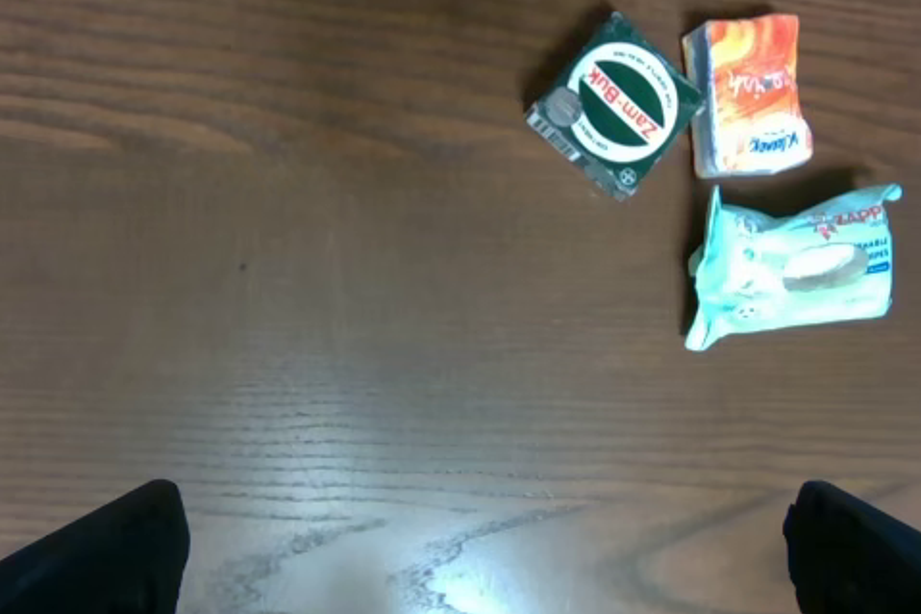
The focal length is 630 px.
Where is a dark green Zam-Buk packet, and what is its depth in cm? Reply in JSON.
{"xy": [620, 104], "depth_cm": 29.7}
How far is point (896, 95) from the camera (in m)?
0.34
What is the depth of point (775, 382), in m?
0.34
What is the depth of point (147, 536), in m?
0.09
